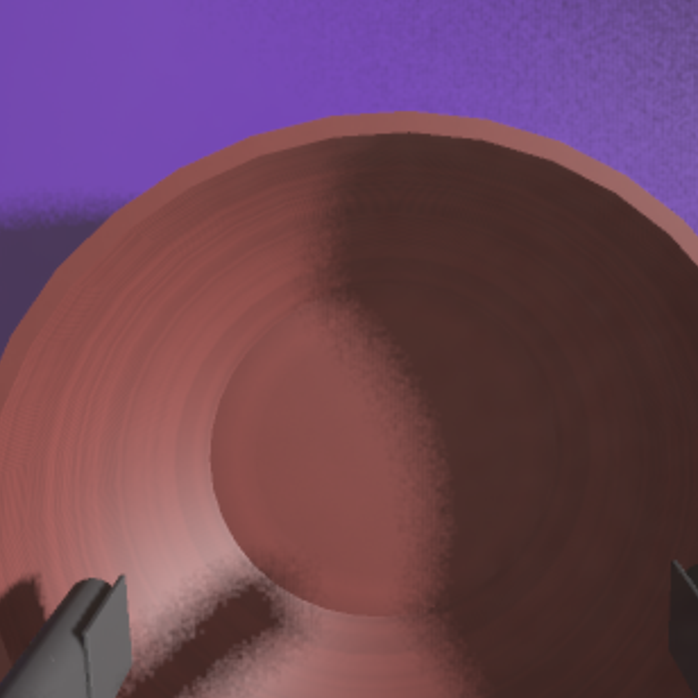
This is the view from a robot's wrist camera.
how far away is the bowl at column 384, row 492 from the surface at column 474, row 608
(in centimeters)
~3 centimetres
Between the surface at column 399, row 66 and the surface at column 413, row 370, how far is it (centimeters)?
~6 centimetres
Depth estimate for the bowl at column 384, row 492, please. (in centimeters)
~15 centimetres
